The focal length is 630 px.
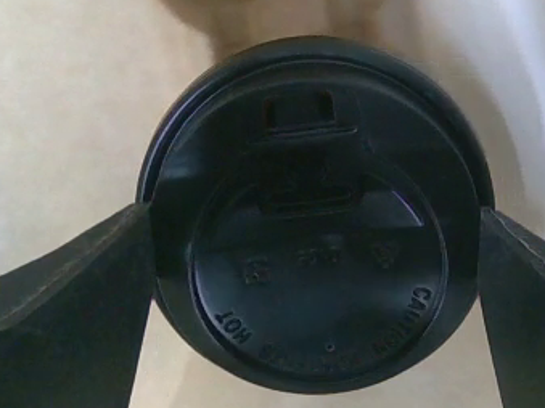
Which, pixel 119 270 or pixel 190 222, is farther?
pixel 190 222

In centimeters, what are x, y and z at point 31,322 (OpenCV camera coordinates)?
(-3.2, 1.5, 8.7)

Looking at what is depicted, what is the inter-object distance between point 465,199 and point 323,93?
0.128 ft

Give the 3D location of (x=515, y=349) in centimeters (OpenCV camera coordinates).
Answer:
(4.5, 2.7, 11.6)

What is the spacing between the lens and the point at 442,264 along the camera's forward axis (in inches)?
5.58

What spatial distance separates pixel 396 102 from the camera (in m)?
0.13

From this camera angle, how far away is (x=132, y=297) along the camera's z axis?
0.430 feet

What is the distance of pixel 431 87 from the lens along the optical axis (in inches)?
5.32

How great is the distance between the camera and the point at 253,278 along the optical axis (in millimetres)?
147

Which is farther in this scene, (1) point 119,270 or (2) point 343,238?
(2) point 343,238

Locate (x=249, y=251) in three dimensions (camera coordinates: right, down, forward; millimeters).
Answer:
(-5, 10, 145)

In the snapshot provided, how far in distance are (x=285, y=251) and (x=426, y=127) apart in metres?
0.04

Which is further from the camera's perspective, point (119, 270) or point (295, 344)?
point (295, 344)

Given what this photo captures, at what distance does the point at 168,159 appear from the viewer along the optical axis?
0.456 feet

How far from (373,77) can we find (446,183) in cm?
2.8

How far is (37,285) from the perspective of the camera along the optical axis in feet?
0.32

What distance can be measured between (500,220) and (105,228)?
0.264 feet

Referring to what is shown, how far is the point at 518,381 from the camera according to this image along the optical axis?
11.6cm

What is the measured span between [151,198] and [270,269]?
0.03 meters

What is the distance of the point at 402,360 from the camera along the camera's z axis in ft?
0.50

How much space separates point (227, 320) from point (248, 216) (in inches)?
1.03
